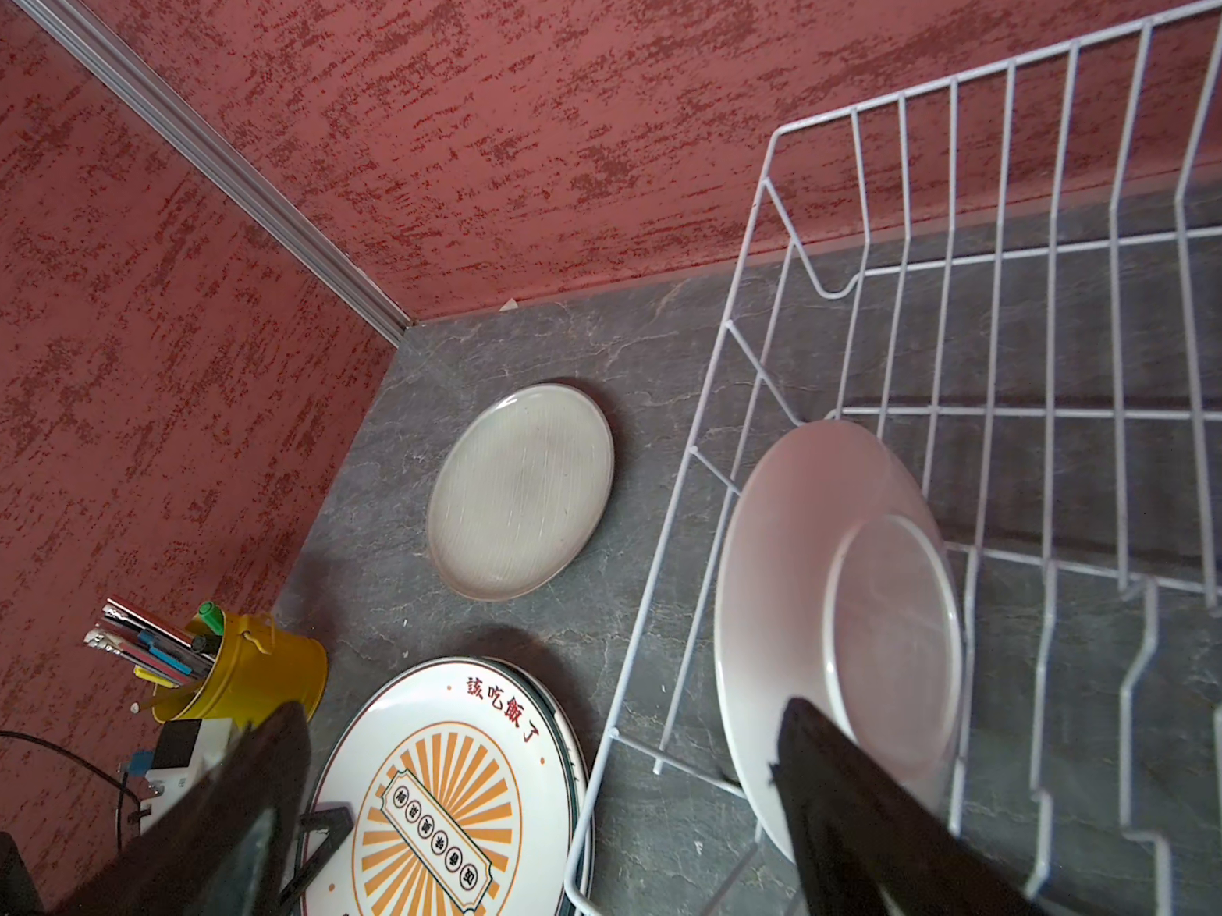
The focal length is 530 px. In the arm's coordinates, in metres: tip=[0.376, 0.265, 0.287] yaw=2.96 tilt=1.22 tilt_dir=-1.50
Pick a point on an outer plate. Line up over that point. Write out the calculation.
Outer plate: at (525, 475)
Spot straight below the gripper: (757, 815)
Offset right in the picture ≈ -0.181 m
Offset up in the picture ≈ 0.270 m
Picture right, in the arm's axes = (cos(yaw), sin(yaw)) = (cos(2.96), sin(2.96)) = (-0.984, 0.181)
Picture up, in the arm's axes = (-sin(yaw), cos(yaw)) = (-0.181, -0.984)
Move = offset right × picture right + offset up × picture up = -0.181 × (-0.984, 0.181) + 0.270 × (-0.181, -0.984) = (0.129, -0.298) m
New position = tip + move = (0.376, 0.265) + (0.129, -0.298) = (0.505, -0.033) m
Distance to move = √(0.129² + (-0.298)²) = 0.325 m
Already lined up (within 0.02 m)? 0.325 ≥ 0.02, so no
